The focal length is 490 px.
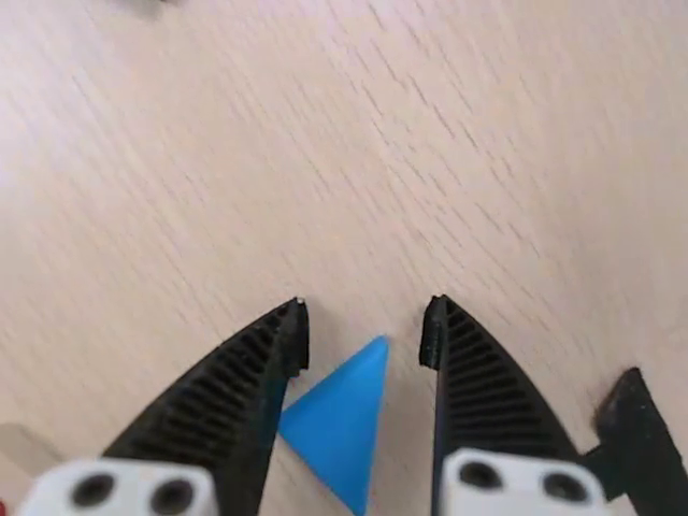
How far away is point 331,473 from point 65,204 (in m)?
0.10

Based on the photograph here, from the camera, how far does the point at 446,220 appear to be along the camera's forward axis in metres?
0.13

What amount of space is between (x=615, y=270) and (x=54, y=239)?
147mm

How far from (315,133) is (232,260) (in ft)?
0.13

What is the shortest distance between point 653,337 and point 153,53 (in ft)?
0.51

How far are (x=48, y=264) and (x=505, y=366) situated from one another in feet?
0.35

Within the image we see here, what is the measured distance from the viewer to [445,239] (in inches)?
5.11

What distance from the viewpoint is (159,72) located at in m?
0.12

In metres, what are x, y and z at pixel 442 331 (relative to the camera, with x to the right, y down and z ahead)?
(0.024, 0.019, 0.113)

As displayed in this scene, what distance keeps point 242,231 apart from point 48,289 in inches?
1.90

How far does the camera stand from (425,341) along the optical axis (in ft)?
0.40

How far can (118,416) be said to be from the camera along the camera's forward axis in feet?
0.41

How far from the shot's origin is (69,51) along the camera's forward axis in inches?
4.52

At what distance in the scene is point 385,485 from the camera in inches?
5.33

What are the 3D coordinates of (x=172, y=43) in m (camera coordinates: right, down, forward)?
(-0.040, -0.050, 0.118)

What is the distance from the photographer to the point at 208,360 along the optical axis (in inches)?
4.01

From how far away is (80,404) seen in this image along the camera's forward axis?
0.12m

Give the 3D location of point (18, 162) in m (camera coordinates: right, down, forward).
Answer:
(-0.075, -0.021, 0.115)
